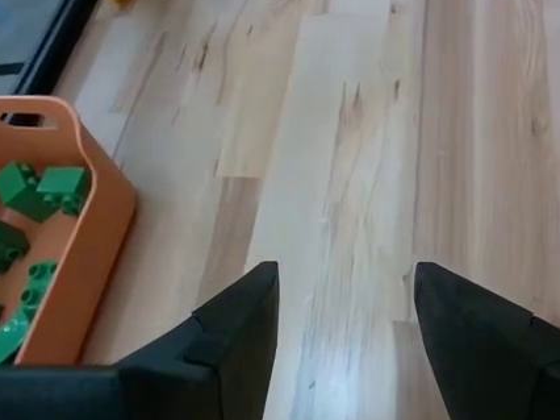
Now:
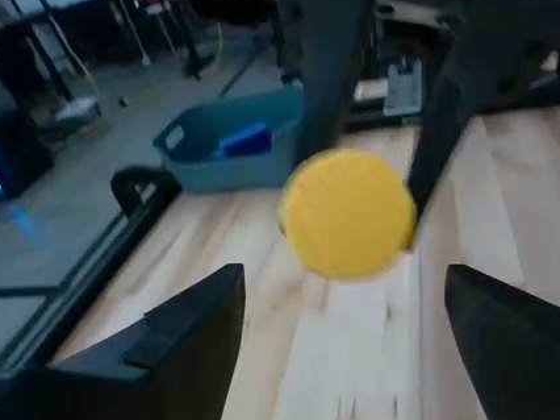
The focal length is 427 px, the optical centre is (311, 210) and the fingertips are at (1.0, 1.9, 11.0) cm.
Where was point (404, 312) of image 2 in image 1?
[408, 7]
